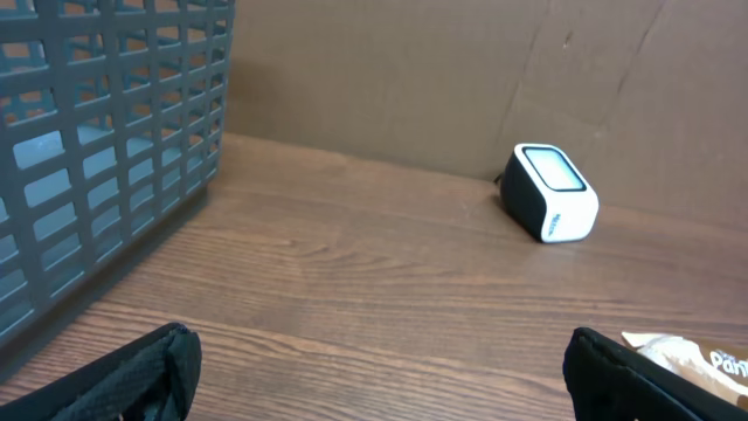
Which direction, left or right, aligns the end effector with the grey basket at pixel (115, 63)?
left
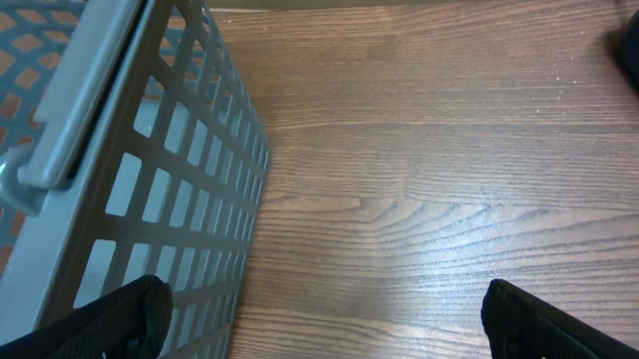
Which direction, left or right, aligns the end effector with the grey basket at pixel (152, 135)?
left
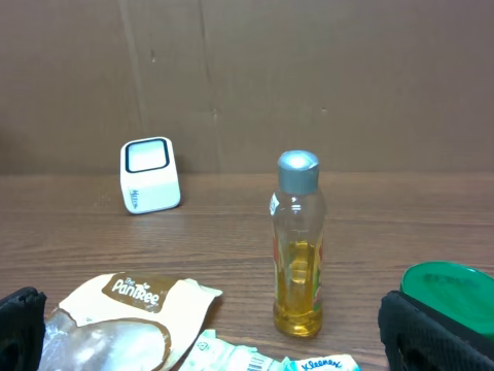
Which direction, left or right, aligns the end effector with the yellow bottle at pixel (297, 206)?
right
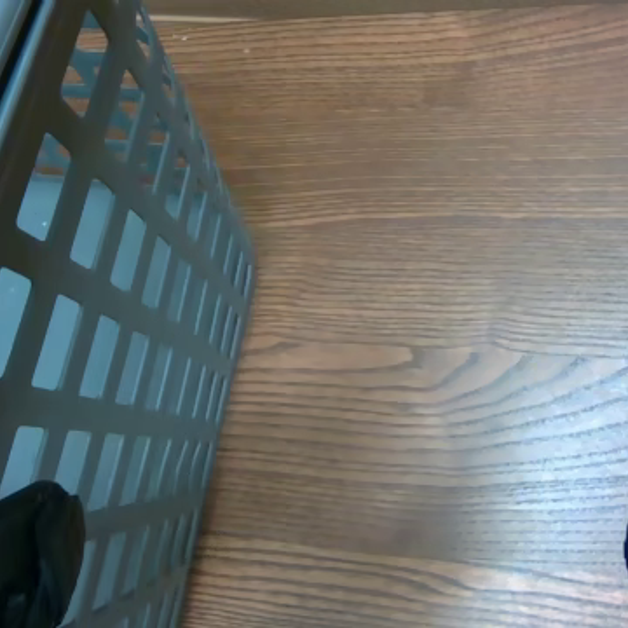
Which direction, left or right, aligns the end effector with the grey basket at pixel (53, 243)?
left
